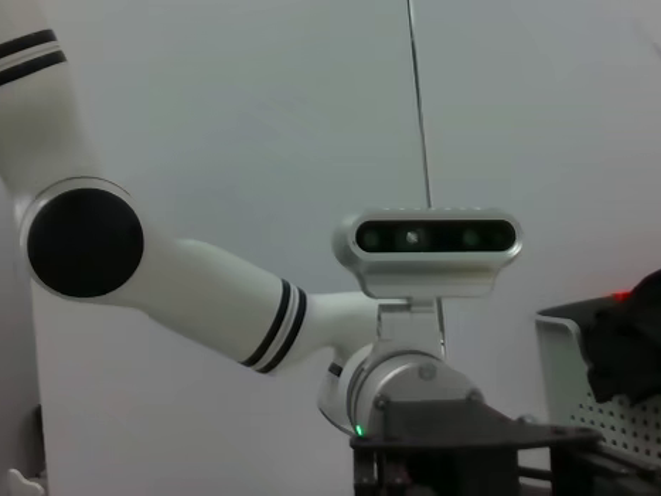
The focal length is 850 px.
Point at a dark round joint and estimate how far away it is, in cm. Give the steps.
Position in the image: (85, 237)
Edges: (27, 243), (143, 243)
Apparent span = 143 − 27 = 116 px
Real span ≈ 6.1 cm
Depth = focal length × real span ÷ apparent span = 850 × 6.1 ÷ 116 = 44.7 cm
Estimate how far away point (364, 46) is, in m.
0.85
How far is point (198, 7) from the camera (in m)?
0.85
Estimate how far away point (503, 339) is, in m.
0.83
